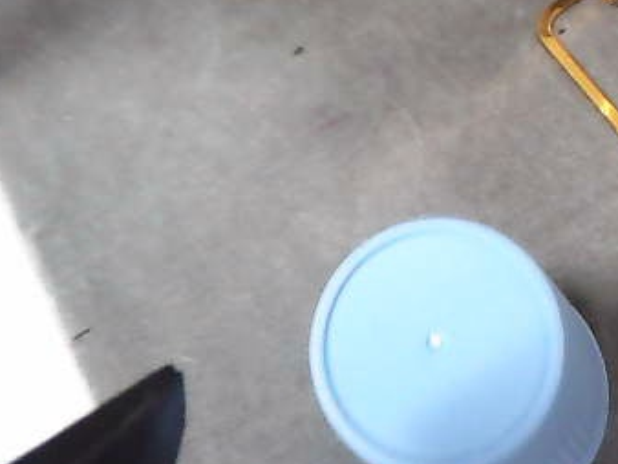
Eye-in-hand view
<question>The top cup sideways from the fingers: how far?</question>
<answer>right: 0.9 cm</answer>
<question>Camera-to-top cup range?
[A] 17.9 cm [B] 28.6 cm</question>
<answer>[A]</answer>
